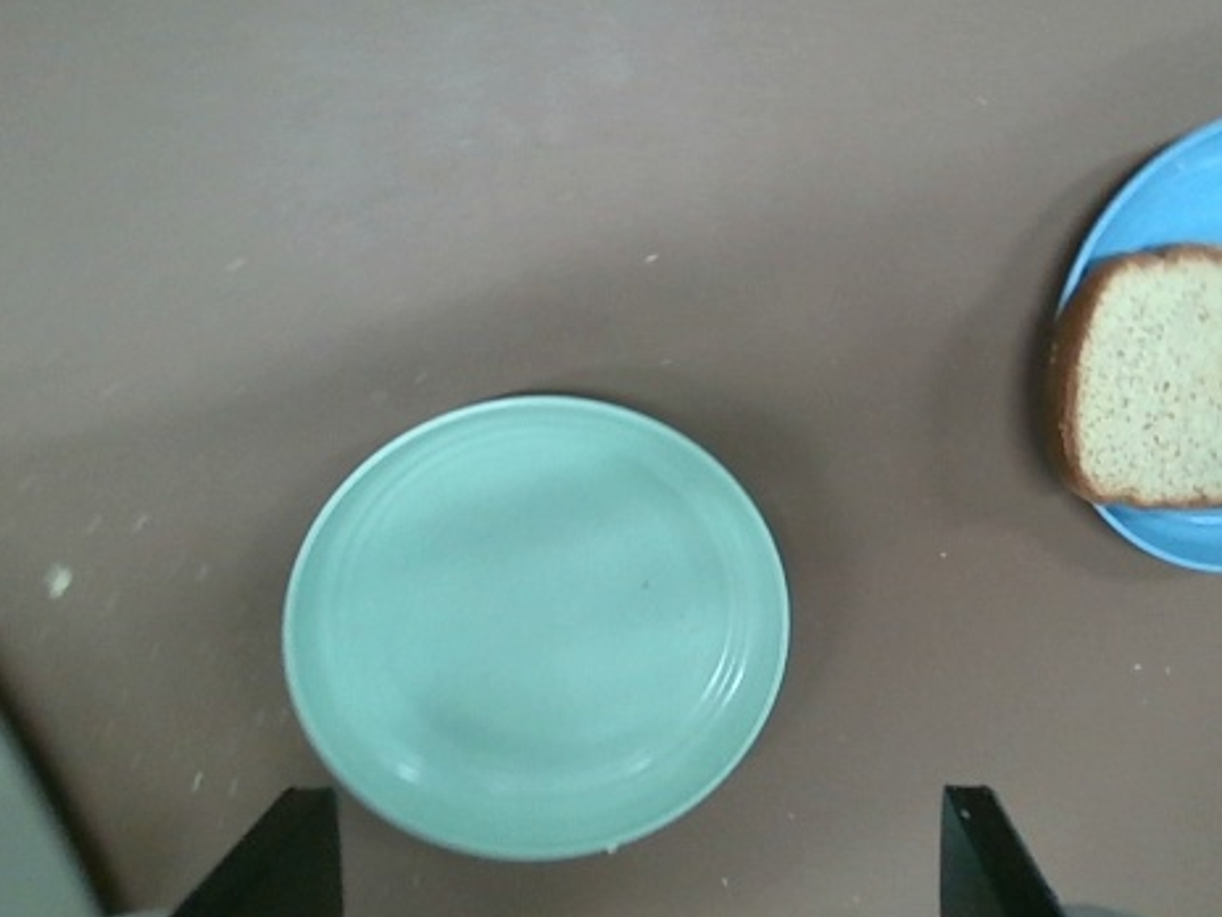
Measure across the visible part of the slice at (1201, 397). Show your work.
Physical size ≈ 10.7 cm
Edge pixels: (1199, 508), (1205, 247)
Size in pixels = √((1205 − 1199)² + (508 − 247)²) = 261 px
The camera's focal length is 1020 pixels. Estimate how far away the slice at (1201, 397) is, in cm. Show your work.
Depth = focal length × physical size ÷ size in pixels = 1020 × 10.7 ÷ 261 = 41.8 cm
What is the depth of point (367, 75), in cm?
36.9
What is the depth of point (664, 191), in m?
0.395
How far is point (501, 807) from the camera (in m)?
0.431
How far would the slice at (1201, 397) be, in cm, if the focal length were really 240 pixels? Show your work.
Depth = focal length × physical size ÷ size in pixels = 240 × 10.7 ÷ 261 = 9.8 cm
